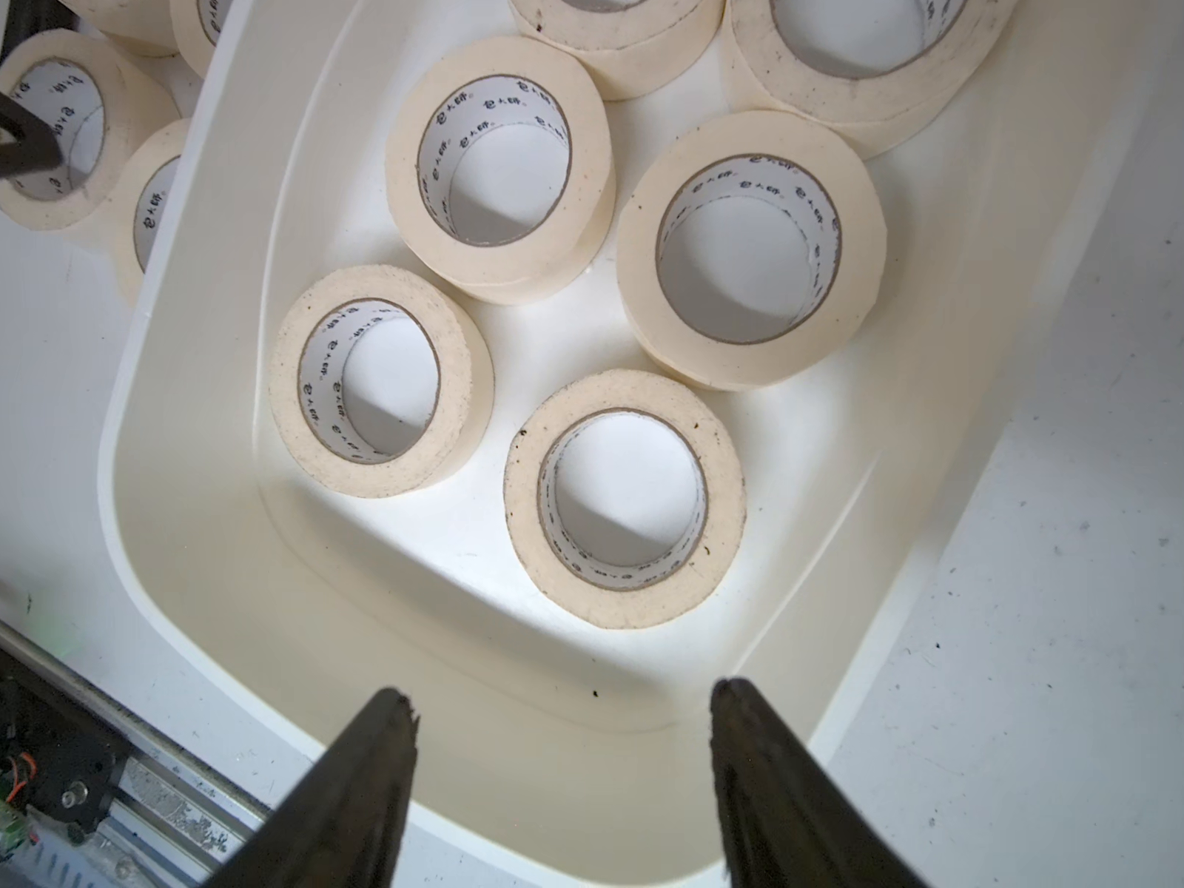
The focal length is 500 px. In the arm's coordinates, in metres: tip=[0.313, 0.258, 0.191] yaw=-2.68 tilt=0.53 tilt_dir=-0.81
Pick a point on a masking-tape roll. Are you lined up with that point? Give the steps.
Masking-tape roll: at (767, 155)
Where the gripper would land: (613, 553)
Error right in the image: about 0.070 m
Error up in the image: about 0.176 m
Image right, in the arm's axes = (cos(yaw), sin(yaw)) = (cos(-2.68), sin(-2.68)) = (-0.895, -0.445)
Image up, in the arm's axes = (-sin(yaw), cos(yaw)) = (0.445, -0.895)
Move = error right * image right + error up * image up = 0.070 * (-0.895, -0.445) + 0.176 * (0.445, -0.895) = (0.016, -0.189) m
New position = tip + move = (0.313, 0.258) + (0.016, -0.189) = (0.329, 0.069) m
Length of the move = sqrt(0.016^2 + (-0.189)^2) = 0.190 m
Lined up (within 0.02 m)? 0.190 >= 0.02, so no
